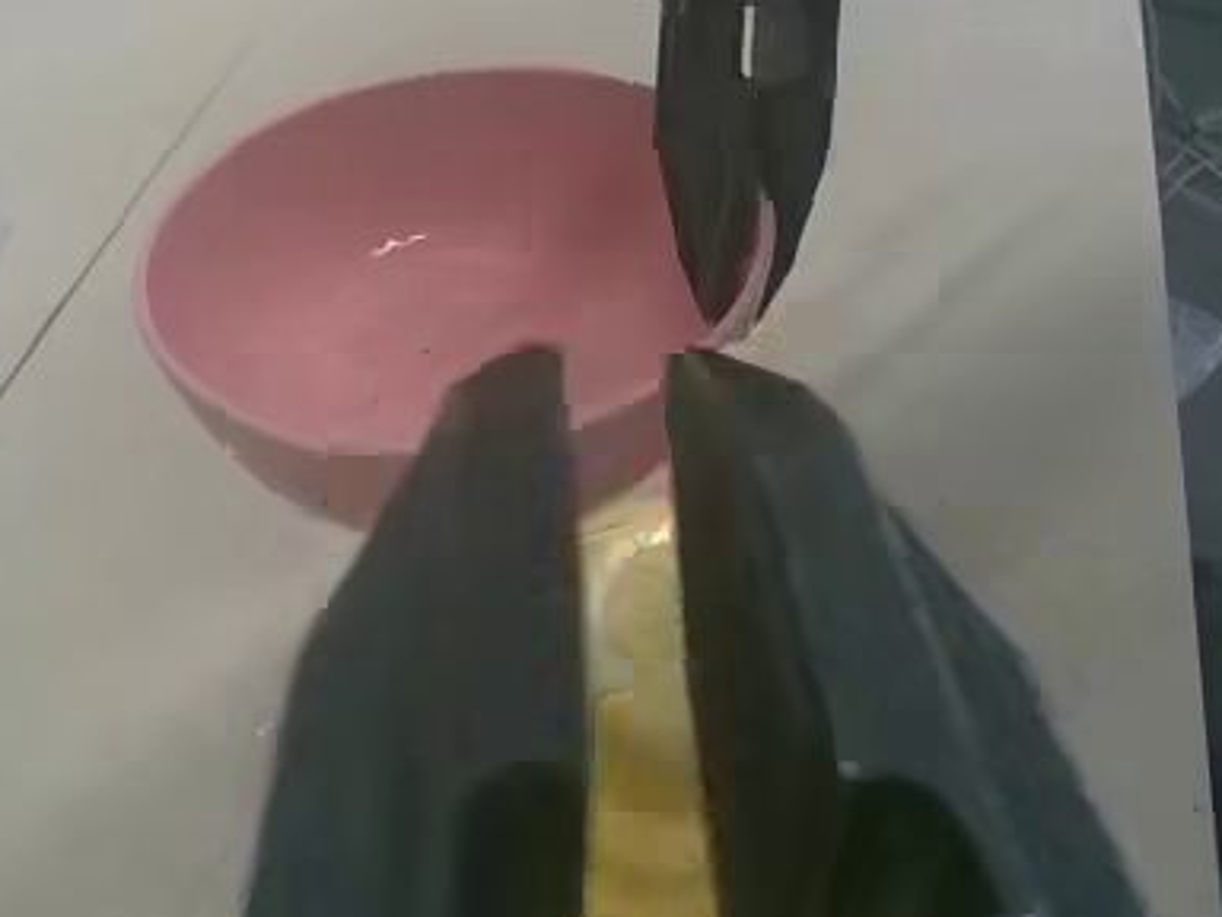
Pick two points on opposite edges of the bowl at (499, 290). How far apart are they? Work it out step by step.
True size ≈ 12.3 cm
Edges: (142, 321), (766, 267)
Apparent size = √((766 - 142)² + (321 - 267)²) = 626 px
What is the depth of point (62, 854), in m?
0.308
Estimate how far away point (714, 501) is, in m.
0.076
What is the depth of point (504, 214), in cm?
29.0
